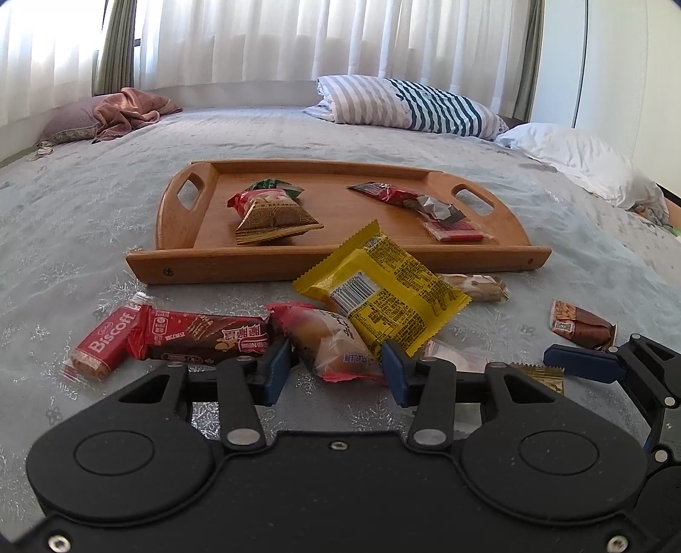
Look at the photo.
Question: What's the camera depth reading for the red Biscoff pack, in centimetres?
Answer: 14.1 cm

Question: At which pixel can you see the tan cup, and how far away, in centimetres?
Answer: not visible

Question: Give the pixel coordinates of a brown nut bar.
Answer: (581, 326)

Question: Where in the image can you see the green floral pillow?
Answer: not in this picture

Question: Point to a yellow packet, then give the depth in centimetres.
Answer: (383, 289), 18.9 cm

